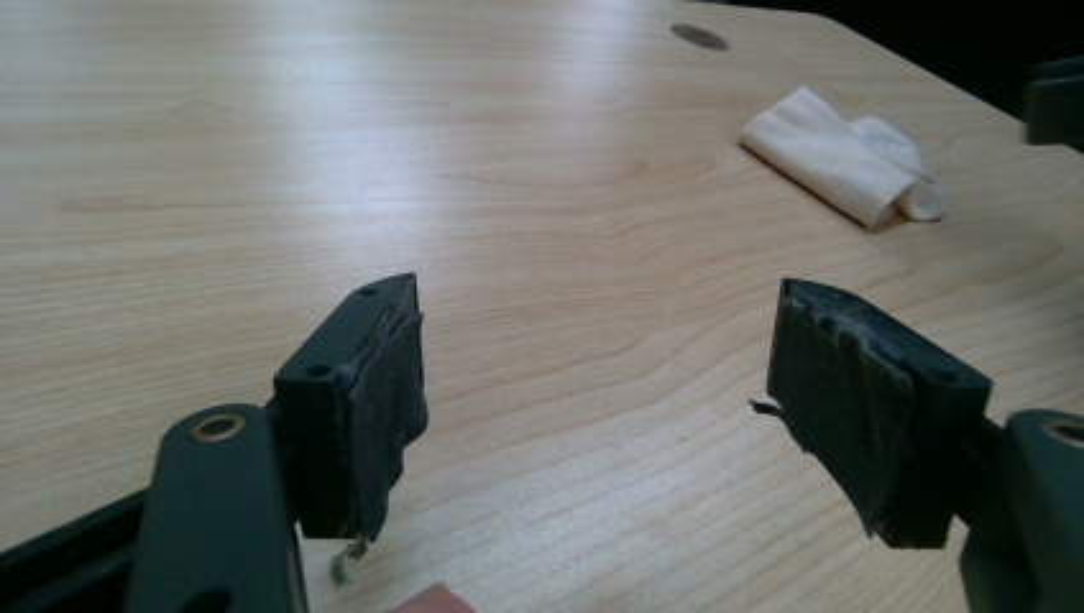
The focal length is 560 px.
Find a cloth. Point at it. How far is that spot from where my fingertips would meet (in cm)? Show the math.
Where the fingertips would meet: at (589, 343), depth ≈ 11.4 cm
Cloth: at (852, 159), depth ≈ 27.0 cm
Ahead = object depth - fingertip depth = 27.0 - 11.4 = 15.6 cm
Right of the fingertips ≈ 14.2 cm
Down from the fingertips ≈ -8.0 cm
Straight-line distance = √(ahead² + right² + down²) = √(15.6² + 14.2² + (-8.0)²) = 22.6 cm
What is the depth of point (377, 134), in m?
0.224
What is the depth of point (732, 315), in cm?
19.4
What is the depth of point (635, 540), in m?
0.128
